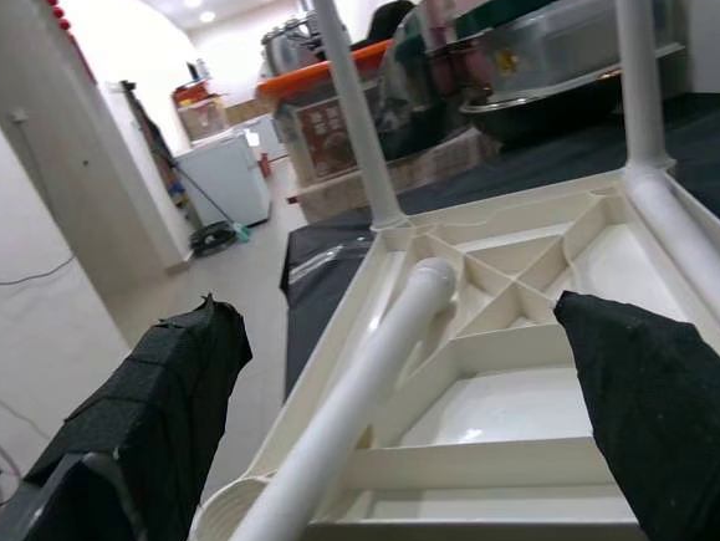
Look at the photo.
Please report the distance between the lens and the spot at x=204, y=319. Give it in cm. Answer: 9.0
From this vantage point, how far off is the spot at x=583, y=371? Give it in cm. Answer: 9.4
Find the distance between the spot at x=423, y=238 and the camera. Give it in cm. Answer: 64.0
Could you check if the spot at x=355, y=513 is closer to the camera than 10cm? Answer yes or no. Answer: no
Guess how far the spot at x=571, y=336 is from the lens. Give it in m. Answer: 0.098
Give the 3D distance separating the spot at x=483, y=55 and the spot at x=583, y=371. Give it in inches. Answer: 45.8
